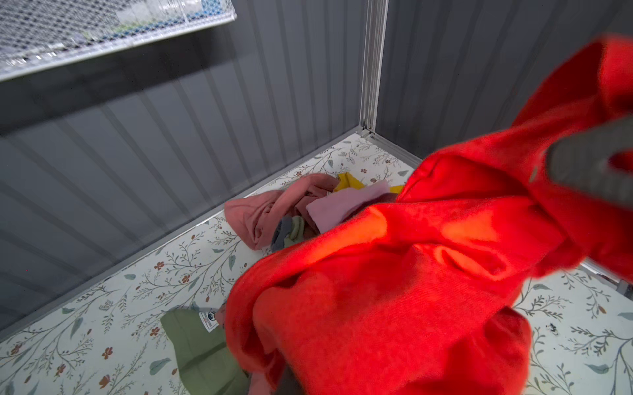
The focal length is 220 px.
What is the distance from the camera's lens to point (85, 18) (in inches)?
9.84

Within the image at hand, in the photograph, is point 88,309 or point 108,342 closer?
point 108,342

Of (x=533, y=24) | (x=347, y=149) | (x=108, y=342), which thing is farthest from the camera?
(x=347, y=149)

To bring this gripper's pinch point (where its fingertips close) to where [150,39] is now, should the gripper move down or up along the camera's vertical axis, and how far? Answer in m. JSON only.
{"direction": "up", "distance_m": 0.215}

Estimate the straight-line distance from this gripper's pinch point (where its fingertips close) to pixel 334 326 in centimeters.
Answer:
2.1

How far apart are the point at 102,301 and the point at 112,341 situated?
0.088m

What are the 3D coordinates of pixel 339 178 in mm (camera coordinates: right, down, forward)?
(59, -44, 564)

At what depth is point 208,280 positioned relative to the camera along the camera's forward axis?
0.435 m

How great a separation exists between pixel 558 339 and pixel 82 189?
80.2cm

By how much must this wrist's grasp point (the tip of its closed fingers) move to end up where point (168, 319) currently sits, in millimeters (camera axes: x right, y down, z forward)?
(-257, 147, 292)

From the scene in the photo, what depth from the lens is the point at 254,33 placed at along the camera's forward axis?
0.423 m

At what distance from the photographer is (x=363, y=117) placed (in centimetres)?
74.0

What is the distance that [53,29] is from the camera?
0.235 metres

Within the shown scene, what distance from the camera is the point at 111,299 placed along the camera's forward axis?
42.6cm

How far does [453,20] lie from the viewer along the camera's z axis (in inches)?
17.10

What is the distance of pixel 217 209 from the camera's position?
22.15 inches

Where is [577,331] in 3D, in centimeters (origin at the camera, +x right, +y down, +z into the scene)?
(39.2, 18.9, 33.2)

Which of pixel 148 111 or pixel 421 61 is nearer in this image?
pixel 148 111

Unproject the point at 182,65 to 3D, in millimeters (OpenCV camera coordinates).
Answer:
(-231, -214, 383)

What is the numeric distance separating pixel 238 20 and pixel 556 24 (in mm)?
507

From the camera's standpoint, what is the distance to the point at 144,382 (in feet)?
1.119

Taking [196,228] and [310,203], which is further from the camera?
[196,228]

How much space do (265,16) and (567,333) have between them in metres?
0.702

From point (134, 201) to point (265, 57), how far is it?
1.264 feet

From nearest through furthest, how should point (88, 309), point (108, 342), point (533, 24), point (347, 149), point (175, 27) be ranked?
point (175, 27) → point (533, 24) → point (108, 342) → point (88, 309) → point (347, 149)

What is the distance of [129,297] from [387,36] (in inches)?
31.23

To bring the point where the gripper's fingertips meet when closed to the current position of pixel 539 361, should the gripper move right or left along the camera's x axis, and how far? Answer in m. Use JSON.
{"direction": "right", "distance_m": 0.318}
